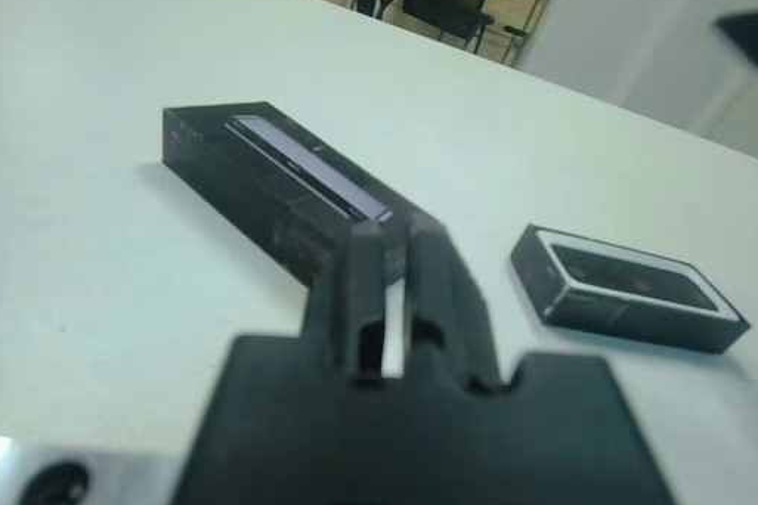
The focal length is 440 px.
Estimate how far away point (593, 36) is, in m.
2.586
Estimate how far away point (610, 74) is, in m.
2.682
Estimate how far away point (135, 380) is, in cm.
11.7
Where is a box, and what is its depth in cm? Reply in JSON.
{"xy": [585, 284], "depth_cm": 20.0}
